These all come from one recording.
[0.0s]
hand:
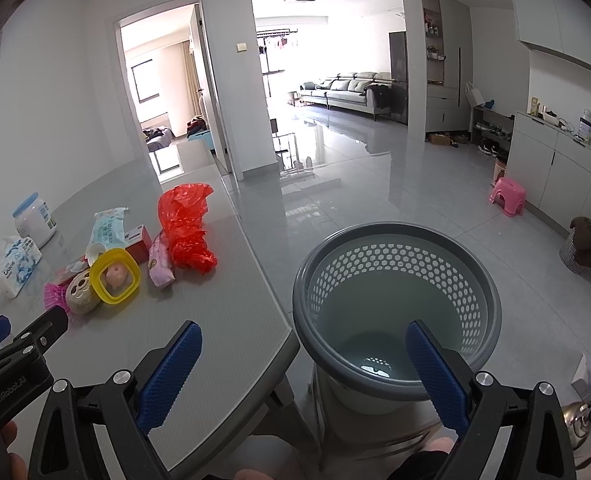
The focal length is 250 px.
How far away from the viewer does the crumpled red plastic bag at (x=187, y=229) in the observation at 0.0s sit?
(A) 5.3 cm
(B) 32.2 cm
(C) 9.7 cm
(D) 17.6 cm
B
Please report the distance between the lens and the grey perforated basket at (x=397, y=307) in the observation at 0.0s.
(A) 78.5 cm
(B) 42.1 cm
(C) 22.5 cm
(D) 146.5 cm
B
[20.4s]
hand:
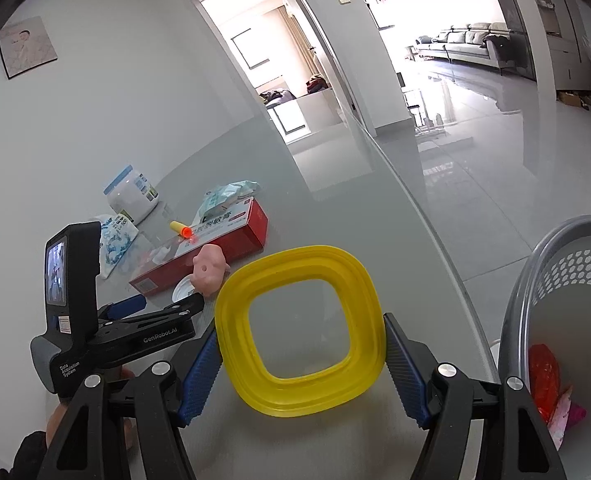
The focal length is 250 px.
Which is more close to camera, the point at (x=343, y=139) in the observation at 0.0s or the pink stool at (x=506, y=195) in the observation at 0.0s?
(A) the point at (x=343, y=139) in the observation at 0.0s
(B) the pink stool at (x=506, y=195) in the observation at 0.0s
B
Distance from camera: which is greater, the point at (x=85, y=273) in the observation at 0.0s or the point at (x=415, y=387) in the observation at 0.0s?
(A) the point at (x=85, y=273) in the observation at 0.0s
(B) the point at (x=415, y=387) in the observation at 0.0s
A
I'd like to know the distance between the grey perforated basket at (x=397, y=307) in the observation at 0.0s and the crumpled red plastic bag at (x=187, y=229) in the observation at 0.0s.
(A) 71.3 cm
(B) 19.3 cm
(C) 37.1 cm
C
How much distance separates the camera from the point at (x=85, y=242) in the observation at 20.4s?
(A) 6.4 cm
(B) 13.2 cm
B
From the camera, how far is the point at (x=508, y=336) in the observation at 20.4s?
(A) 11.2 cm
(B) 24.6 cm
A
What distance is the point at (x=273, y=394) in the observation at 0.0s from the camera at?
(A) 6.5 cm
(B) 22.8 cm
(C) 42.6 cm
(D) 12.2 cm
B
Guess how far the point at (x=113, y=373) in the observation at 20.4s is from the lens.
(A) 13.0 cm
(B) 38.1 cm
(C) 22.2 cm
A
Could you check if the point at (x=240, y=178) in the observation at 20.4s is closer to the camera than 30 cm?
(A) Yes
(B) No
B
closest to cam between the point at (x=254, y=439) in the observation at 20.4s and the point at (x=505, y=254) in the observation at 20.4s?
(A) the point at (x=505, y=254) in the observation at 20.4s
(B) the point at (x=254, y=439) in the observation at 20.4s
B
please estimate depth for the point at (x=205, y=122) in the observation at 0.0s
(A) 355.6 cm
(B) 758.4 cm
A
